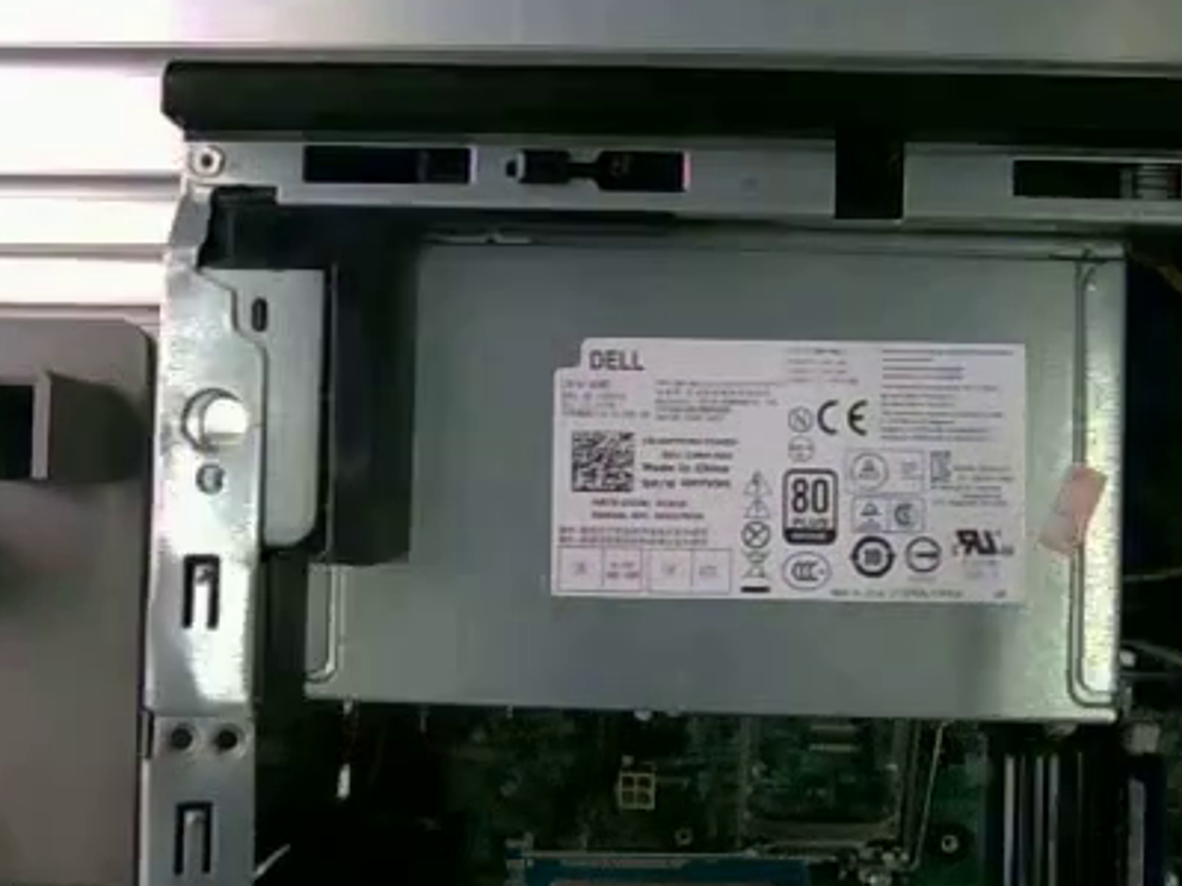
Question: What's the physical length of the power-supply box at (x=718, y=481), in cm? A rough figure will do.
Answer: Looks like 12 centimeters.

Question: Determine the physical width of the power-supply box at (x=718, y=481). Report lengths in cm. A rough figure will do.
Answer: Around 8 centimeters across.

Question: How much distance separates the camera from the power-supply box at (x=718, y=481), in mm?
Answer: It's roughly 193 millimeters from the lens.

